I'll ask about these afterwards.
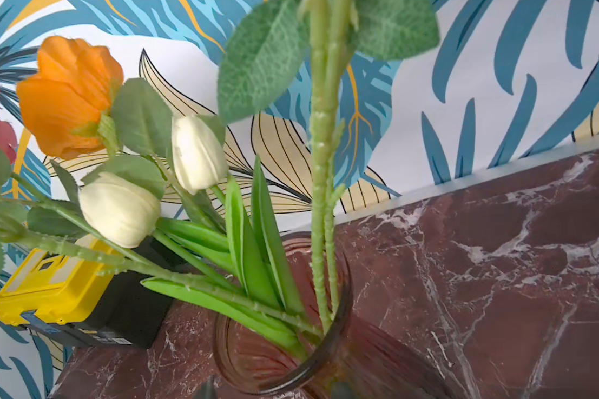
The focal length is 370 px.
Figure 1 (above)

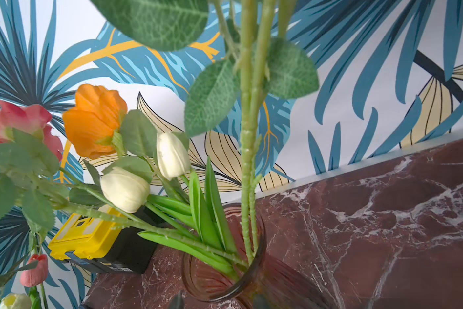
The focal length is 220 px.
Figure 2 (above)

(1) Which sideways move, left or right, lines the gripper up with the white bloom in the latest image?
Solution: left
